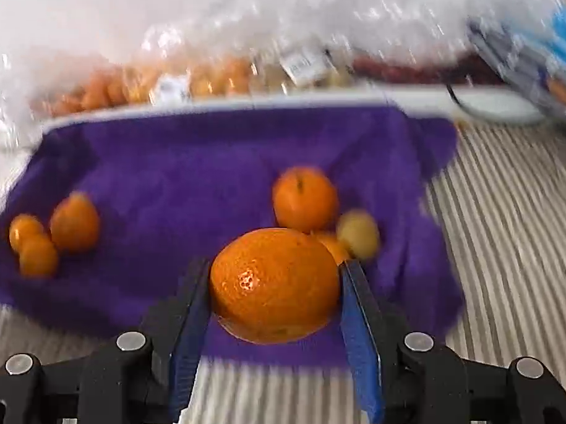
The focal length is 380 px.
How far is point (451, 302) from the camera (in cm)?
18.3
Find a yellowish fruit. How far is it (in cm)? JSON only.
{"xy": [358, 233], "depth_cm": 21.3}
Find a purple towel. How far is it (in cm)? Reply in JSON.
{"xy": [175, 185], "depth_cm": 31.7}
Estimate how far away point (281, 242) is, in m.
0.11
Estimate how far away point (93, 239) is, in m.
0.27
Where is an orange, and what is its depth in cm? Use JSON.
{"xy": [275, 280], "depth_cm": 10.1}
